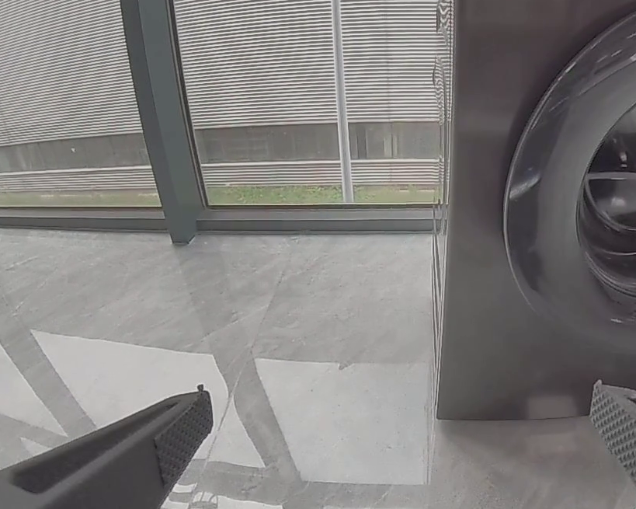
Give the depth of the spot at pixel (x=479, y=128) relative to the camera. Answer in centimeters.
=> Close to 39 centimeters.
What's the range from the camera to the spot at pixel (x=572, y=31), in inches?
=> The depth is 12 inches.
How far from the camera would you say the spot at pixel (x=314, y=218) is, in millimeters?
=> Estimated at 1310 millimeters.
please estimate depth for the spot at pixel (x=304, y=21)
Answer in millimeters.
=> 1044 millimeters from the camera.
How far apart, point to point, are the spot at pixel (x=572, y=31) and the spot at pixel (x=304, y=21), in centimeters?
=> Best guess: 91 centimeters.
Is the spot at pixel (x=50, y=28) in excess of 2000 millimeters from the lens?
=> Nope
